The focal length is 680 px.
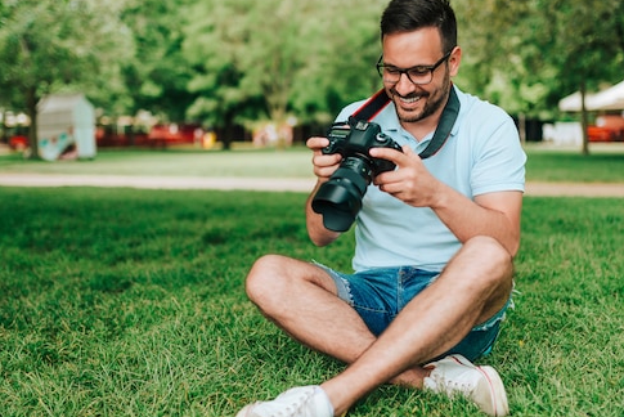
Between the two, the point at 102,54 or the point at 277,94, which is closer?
the point at 102,54

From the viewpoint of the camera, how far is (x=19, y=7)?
20259mm

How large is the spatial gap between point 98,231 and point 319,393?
15.9ft

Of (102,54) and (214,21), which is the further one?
(214,21)

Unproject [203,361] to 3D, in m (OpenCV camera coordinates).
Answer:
(-0.45, 0.64, 2.88)

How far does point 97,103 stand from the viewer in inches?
1207

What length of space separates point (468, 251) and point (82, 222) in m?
5.59

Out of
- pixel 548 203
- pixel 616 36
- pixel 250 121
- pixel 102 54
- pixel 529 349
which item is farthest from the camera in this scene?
pixel 250 121

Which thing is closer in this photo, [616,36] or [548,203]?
[548,203]

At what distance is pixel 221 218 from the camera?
23.8ft

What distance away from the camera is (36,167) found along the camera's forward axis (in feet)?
60.7

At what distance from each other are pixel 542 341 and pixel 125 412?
184 cm

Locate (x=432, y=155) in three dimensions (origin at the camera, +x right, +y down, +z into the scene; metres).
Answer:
(0.46, -0.20, 2.56)

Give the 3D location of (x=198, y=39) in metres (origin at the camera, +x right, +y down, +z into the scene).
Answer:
(-5.24, -7.85, 31.43)

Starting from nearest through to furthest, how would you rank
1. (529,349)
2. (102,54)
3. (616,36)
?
(529,349) → (616,36) → (102,54)

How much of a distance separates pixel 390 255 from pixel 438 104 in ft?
2.08

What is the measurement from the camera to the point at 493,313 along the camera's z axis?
2463 mm

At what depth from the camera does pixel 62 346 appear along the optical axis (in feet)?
10.4

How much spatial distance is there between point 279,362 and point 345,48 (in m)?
29.0

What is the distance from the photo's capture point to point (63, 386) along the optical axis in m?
2.68

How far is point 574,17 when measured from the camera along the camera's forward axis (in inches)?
487

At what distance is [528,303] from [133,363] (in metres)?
2.13

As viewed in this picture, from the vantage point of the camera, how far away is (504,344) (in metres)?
3.06
